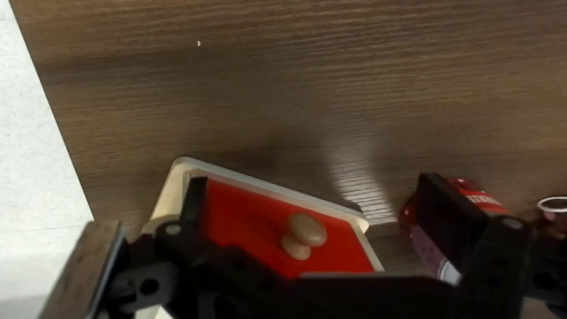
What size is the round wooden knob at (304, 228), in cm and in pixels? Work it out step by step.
Actual size ≈ 2.2 cm
Opposite edges: (288, 220), (326, 239)
Size in the image = √((326 - 288)² + (239 - 220)²) = 42 px
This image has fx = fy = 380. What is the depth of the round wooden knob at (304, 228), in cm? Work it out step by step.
Depth = focal length · actual size / size in the image = 380 · 2.2 / 42 = 19.9 cm
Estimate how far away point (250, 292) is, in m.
0.082
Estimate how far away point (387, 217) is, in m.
0.287
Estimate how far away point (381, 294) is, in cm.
9.0
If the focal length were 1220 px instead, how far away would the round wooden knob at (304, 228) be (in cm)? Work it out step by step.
Depth = focal length · actual size / size in the image = 1220 · 2.2 / 42 = 63.9 cm
